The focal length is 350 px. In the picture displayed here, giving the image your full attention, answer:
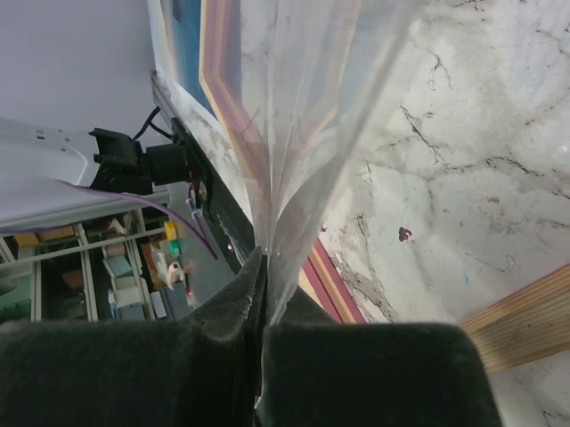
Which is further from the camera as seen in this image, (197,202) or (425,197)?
(197,202)

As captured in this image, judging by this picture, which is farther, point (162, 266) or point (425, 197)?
point (162, 266)

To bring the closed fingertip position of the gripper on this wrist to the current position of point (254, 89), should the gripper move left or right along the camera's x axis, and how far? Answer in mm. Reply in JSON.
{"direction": "left", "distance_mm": 23}

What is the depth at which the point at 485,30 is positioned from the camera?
119mm

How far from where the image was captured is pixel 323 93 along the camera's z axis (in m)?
0.206

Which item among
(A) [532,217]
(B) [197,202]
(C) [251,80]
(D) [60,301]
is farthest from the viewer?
(D) [60,301]

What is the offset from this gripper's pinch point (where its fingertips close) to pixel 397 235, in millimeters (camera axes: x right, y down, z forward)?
(63, -9, 33)

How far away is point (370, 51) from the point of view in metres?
0.165

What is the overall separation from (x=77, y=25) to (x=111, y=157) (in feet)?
1.109

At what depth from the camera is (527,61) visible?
0.360 feet

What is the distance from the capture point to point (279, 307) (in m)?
0.086

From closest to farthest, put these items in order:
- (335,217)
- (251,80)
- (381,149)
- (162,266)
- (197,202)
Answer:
1. (381,149)
2. (335,217)
3. (251,80)
4. (197,202)
5. (162,266)

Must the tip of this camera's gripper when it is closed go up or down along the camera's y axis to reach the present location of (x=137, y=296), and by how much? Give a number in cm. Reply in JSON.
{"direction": "down", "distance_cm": 53.7}

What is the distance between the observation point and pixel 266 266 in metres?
0.122

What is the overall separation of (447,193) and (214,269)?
50.8 cm

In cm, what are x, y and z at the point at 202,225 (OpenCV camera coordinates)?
(-14.7, 1.6, 60.3)

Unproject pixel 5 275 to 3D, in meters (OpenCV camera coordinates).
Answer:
(-1.897, 0.399, 2.319)

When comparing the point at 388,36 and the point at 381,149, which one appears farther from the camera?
the point at 381,149

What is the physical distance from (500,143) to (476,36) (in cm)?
3.9

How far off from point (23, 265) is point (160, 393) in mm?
2934

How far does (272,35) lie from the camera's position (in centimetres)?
24.6

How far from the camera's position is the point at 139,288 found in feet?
7.994

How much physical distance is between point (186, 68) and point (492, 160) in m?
0.436

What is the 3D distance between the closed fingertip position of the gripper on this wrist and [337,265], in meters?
0.103

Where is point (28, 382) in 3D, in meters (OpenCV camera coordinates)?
(-0.023, 0.015, 0.030)

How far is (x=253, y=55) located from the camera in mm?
283

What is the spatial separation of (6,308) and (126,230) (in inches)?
34.81
